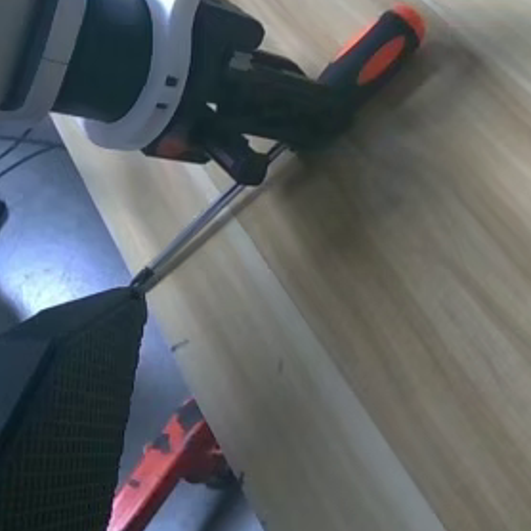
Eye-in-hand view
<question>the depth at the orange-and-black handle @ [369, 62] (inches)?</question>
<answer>Approximately 13.8in.</answer>
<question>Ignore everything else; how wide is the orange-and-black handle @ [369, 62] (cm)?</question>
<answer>The orange-and-black handle @ [369, 62]: about 2.5cm.</answer>
